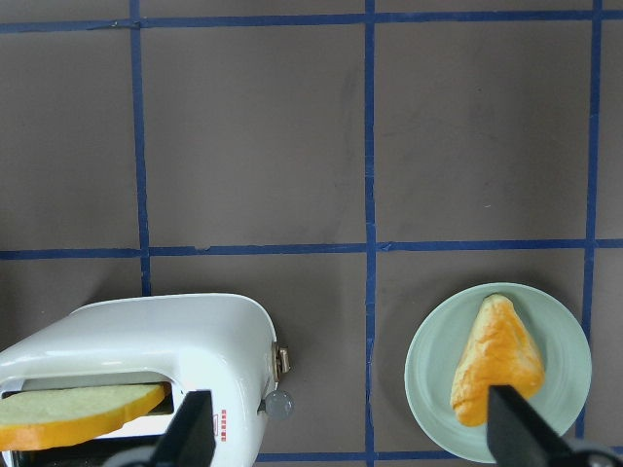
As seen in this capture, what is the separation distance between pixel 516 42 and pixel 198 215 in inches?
15.03

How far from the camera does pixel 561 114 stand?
475 millimetres

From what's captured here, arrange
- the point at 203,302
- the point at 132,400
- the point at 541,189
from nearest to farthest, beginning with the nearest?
the point at 132,400 → the point at 203,302 → the point at 541,189

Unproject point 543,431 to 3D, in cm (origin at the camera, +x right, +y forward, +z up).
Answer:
(5.8, 11.6, -5.2)

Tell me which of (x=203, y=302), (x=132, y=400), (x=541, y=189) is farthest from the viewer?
(x=541, y=189)

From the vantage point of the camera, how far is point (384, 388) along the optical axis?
50.5cm

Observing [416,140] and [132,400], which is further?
[416,140]

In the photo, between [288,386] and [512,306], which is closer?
[512,306]

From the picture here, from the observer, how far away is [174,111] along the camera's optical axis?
1.557 feet

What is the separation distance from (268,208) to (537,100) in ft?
1.009

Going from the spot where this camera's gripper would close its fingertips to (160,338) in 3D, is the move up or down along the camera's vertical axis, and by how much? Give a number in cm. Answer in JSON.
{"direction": "down", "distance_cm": 2.4}

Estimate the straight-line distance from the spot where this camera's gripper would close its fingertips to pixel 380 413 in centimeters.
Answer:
38.2

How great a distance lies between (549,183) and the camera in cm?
48.2

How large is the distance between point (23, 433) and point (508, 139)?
1.594 feet

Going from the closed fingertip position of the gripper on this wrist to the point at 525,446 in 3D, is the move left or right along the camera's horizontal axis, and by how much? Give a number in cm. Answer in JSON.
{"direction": "right", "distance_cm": 4.5}

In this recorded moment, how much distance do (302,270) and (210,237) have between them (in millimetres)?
106

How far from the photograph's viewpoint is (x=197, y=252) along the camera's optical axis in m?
0.490

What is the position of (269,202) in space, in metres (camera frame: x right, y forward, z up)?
(-0.052, 0.485, 0.030)

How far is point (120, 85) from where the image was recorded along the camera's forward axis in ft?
1.546

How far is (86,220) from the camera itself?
48.6cm

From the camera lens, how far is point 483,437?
0.499 metres

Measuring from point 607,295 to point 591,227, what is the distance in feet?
0.259

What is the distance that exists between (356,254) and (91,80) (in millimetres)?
336

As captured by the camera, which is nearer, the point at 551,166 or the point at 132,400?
the point at 132,400

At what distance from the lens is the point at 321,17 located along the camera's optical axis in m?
0.465

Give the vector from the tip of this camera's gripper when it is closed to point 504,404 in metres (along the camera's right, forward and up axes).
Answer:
(0.044, -0.027, 0.009)

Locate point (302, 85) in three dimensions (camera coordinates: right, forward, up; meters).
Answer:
(-0.016, 0.472, 0.153)
